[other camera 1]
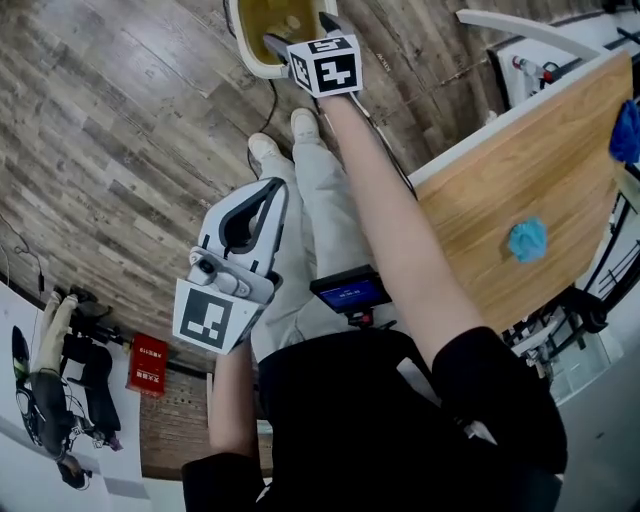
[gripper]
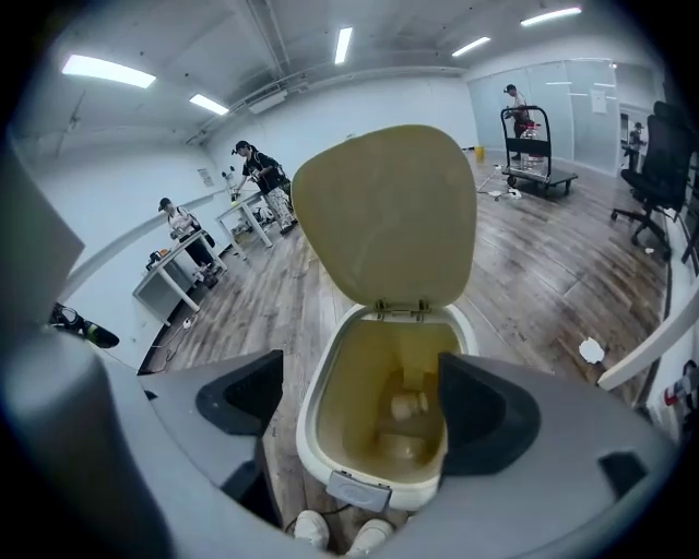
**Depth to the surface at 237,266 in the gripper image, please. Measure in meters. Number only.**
2.13

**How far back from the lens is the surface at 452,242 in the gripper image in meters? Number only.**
0.15

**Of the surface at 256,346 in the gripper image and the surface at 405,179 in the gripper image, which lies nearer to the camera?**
surface at 405,179 in the gripper image

